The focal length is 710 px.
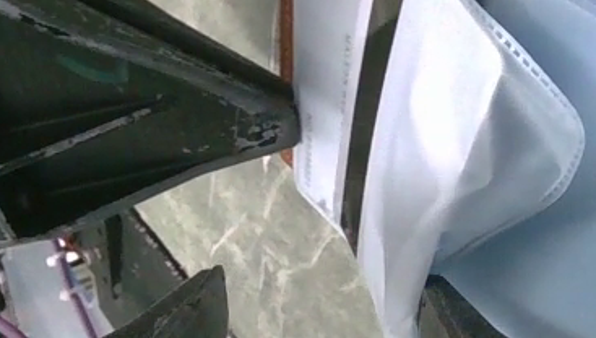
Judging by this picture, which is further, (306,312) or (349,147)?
(306,312)

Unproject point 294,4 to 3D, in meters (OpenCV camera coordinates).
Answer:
(-0.001, -0.042, 0.182)

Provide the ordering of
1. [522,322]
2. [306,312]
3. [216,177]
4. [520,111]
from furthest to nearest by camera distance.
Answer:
[216,177]
[306,312]
[522,322]
[520,111]

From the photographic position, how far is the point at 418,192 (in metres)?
0.134

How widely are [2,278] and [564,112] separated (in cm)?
92.8

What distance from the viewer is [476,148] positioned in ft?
0.384

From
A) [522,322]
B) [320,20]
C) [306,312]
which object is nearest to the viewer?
[522,322]

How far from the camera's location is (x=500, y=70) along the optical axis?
109 mm

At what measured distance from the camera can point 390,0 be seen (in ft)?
0.455

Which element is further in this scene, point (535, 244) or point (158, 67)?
point (158, 67)

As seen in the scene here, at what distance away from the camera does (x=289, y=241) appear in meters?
0.254

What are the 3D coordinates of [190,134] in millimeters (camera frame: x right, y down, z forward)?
(-28, -9, 188)

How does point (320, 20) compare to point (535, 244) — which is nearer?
point (535, 244)

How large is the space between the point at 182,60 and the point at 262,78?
25 mm

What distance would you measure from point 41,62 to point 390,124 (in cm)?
8.4

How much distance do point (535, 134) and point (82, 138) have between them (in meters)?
0.113

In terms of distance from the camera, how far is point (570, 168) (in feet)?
0.374

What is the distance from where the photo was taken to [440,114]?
12.5 centimetres

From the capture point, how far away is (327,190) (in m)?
0.193

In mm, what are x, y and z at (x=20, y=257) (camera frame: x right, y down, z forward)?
(-293, 94, 762)

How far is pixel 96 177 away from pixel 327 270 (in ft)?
0.280

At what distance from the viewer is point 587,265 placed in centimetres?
12.3

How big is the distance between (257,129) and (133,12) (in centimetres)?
4.3
